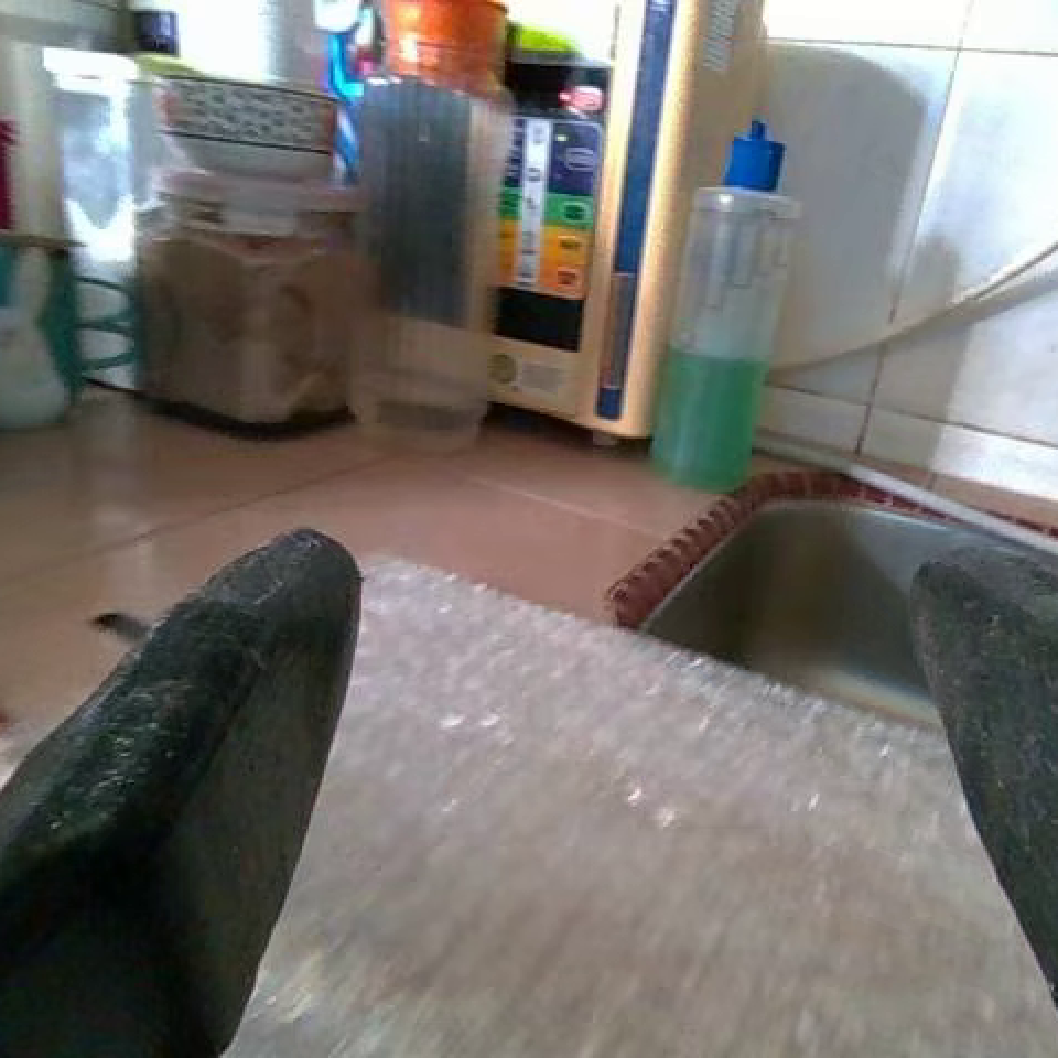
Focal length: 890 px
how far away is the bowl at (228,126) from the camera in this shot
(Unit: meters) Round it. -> About 0.49 m from the camera.
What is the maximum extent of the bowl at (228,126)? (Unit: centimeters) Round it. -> Estimated 9 cm.
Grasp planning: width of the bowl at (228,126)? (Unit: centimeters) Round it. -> Just about 5 cm.
